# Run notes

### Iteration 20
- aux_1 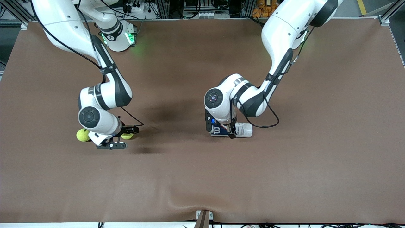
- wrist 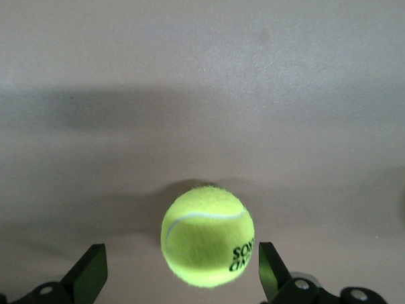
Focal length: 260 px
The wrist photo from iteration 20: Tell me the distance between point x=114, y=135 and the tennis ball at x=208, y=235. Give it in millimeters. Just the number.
102

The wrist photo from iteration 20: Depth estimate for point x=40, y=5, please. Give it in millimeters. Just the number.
171


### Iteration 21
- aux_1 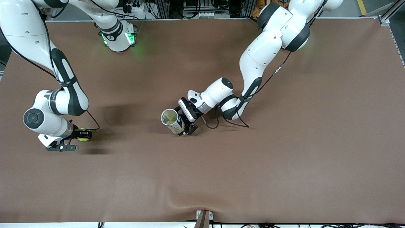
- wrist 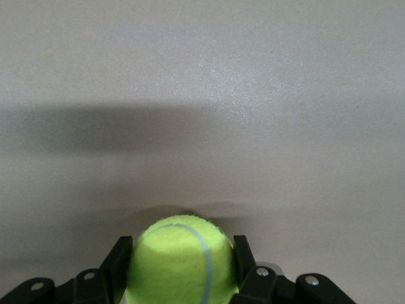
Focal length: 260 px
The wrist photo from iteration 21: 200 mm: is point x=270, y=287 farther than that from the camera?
No.

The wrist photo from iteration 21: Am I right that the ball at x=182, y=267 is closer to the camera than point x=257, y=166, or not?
Yes.

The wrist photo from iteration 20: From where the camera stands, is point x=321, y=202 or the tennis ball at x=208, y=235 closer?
tennis ball at x=208, y=235

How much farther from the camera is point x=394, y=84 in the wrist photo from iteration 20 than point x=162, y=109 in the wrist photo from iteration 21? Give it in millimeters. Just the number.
39

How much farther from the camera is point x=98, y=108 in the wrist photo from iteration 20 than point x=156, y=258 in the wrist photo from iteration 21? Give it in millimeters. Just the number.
60

